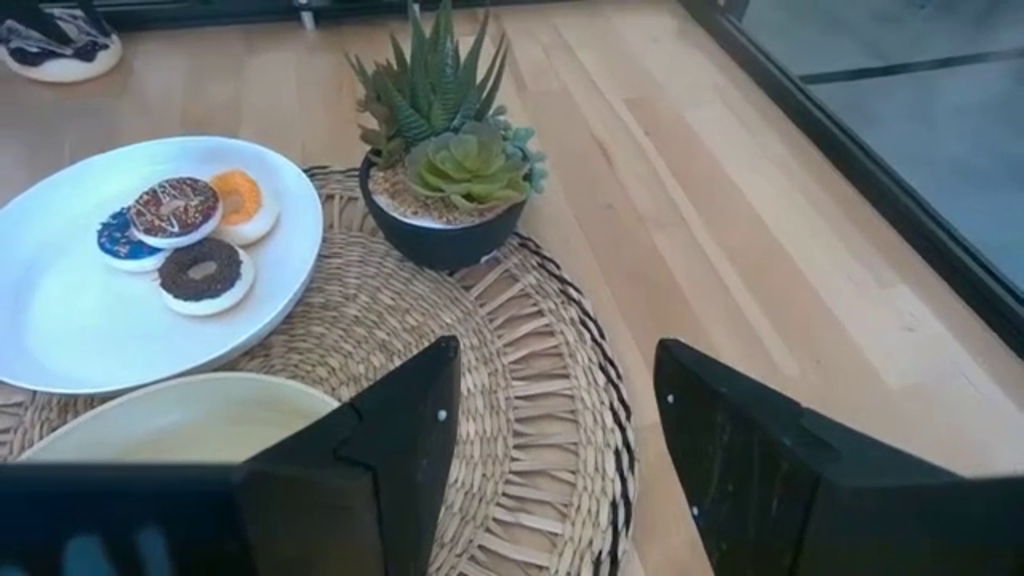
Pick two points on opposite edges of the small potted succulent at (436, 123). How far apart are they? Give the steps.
Real size ≈ 12.6 cm
Endpoints: (411, 47), (481, 260)
Size in the image = √((481 - 411)² + (260 - 47)²) = 224 px
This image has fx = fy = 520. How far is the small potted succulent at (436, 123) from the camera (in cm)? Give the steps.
Distance = focal length × real size / size in the image = 520 × 12.6 / 224 = 29.2 cm
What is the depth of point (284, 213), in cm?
34.3
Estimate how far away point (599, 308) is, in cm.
33.4
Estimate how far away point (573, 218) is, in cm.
38.2
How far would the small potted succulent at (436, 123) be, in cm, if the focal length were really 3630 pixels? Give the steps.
Distance = focal length × real size / size in the image = 3630 × 12.6 / 224 = 204.2 cm
